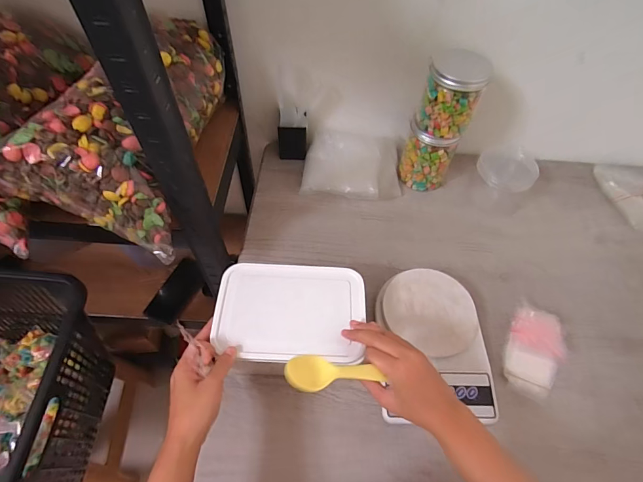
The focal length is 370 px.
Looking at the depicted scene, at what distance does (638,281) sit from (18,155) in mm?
899

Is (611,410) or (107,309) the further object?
(107,309)

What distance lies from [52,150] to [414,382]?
1.511ft

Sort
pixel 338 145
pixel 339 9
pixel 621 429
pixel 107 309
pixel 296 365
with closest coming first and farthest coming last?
pixel 296 365 → pixel 621 429 → pixel 339 9 → pixel 338 145 → pixel 107 309

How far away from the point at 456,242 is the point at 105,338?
956 millimetres

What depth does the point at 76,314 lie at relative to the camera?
0.552m

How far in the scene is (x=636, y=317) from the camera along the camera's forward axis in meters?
0.580

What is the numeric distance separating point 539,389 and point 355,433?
25.9 cm

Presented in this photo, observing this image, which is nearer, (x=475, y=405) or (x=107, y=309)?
(x=475, y=405)

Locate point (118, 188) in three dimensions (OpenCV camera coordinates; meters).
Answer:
(-0.237, -0.061, 0.429)

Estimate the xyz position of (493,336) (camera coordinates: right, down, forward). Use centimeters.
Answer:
(25.2, 14.0, 53.7)

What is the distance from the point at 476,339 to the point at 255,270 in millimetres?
321

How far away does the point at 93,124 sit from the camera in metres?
0.427

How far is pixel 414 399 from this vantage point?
366 millimetres

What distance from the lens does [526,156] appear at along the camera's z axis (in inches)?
24.85

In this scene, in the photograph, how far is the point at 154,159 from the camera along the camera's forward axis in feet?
1.353

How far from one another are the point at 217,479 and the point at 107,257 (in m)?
0.617

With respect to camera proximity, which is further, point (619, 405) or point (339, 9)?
point (339, 9)

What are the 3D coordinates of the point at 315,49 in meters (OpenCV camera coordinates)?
(-0.011, -0.339, 0.650)

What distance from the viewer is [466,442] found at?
35.2cm

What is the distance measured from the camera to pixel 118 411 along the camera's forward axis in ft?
3.337

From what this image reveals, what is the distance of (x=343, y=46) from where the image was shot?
0.648 m

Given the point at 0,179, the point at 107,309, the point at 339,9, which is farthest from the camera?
the point at 107,309
